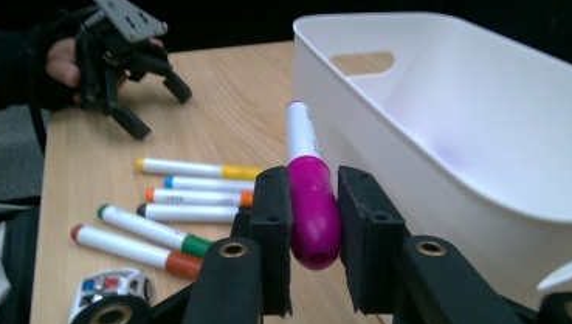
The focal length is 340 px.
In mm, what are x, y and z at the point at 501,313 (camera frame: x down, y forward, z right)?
(23, 49, 32)

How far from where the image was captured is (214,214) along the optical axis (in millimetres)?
293

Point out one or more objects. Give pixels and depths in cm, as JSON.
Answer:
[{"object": "white bin", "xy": [453, 124], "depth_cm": 35.6}]

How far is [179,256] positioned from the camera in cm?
25.3

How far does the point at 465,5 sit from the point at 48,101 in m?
1.476

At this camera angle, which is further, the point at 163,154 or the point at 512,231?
the point at 163,154

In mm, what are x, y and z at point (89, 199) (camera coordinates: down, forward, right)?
(35, 313, -185)

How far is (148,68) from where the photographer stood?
42.5cm

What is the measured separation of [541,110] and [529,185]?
0.065 m

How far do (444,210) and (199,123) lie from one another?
0.337 m

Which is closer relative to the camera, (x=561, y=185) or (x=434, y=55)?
(x=561, y=185)

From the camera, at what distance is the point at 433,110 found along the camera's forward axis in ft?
1.227

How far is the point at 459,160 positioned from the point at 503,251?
238 millimetres

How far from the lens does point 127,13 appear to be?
35.2cm

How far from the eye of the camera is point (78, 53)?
36.5cm

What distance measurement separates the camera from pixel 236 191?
32.0cm

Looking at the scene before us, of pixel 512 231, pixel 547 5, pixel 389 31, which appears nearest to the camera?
pixel 512 231

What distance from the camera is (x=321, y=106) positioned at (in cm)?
25.0
